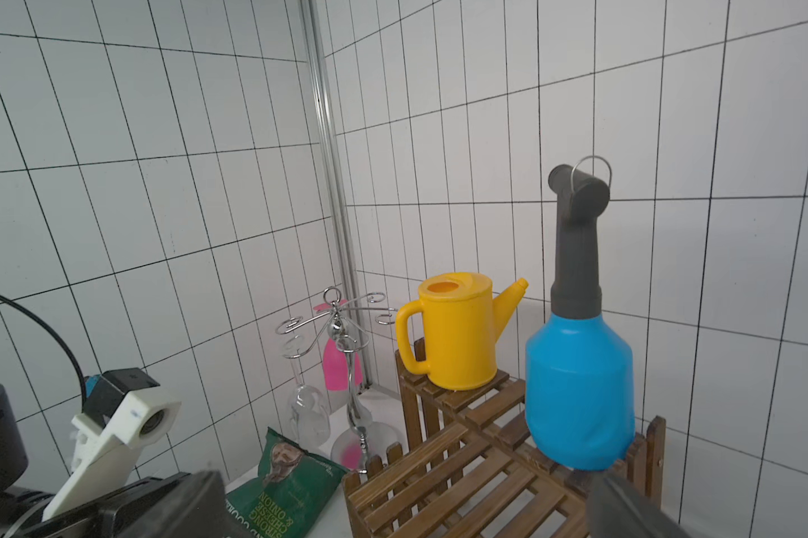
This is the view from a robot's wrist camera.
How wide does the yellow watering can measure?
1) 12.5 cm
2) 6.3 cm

1)

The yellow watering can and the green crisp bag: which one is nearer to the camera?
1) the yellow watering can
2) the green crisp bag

1)

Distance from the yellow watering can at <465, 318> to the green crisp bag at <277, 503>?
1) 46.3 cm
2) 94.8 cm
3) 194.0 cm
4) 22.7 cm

1)

